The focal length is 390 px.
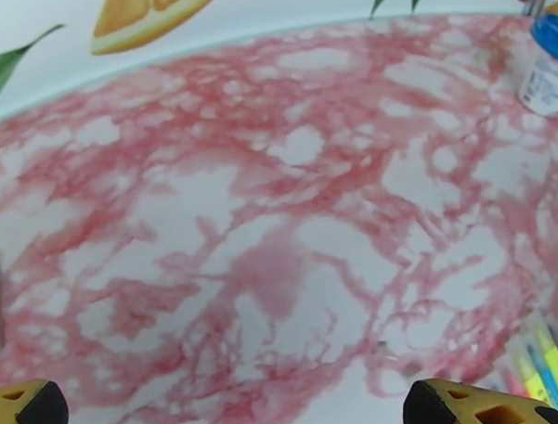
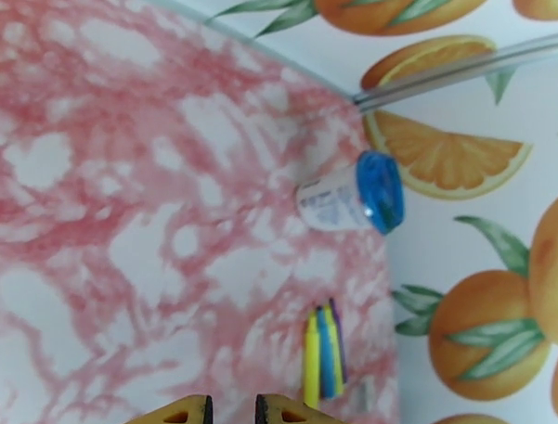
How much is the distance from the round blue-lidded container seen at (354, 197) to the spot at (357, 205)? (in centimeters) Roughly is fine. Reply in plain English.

Measured point to point, the round blue-lidded container seen at (354, 197) and the spot at (357, 205) are 1 centimeter apart.

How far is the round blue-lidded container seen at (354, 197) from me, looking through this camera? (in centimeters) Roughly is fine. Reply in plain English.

The range from the camera to the round blue-lidded container seen at (354, 197) is 41 centimeters.

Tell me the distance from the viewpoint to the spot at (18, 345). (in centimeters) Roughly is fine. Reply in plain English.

From the lens, the spot at (18, 345) is about 18 centimeters away.

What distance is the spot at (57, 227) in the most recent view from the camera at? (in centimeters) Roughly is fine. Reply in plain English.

The spot at (57, 227) in the most recent view sits 22 centimeters from the camera.

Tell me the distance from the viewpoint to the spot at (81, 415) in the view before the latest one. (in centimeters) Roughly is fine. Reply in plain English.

The distance between the lens and the spot at (81, 415) in the view before the latest one is 20 centimeters.

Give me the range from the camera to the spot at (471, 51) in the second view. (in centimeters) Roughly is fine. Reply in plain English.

The distance between the lens and the spot at (471, 51) in the second view is 61 centimeters.

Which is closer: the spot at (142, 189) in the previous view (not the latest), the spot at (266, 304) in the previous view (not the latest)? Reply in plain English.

Of the spot at (266, 304) in the previous view (not the latest) and the spot at (142, 189) in the previous view (not the latest), the one nearer the lens is the spot at (266, 304) in the previous view (not the latest).

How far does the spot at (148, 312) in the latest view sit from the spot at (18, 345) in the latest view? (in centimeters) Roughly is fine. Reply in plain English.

The distance separating the spot at (18, 345) in the latest view and the spot at (148, 312) in the latest view is roughly 10 centimeters.

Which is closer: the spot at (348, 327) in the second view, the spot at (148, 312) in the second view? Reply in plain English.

Of the spot at (148, 312) in the second view and the spot at (348, 327) in the second view, the one nearer the lens is the spot at (148, 312) in the second view.

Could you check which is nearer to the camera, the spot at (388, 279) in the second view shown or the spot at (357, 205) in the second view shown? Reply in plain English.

Of the spot at (388, 279) in the second view shown and the spot at (357, 205) in the second view shown, the lower depth value goes to the spot at (357, 205) in the second view shown.

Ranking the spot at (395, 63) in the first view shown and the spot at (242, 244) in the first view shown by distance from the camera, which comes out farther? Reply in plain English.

Of the spot at (395, 63) in the first view shown and the spot at (242, 244) in the first view shown, the one sitting further away is the spot at (395, 63) in the first view shown.

